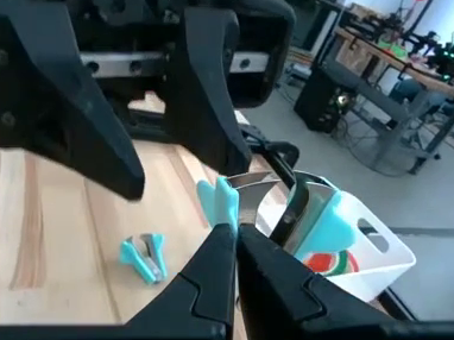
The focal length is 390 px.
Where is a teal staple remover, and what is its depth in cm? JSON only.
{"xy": [143, 257], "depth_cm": 40.5}
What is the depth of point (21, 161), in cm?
48.3
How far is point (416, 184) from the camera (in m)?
3.40
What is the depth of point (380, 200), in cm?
289.4
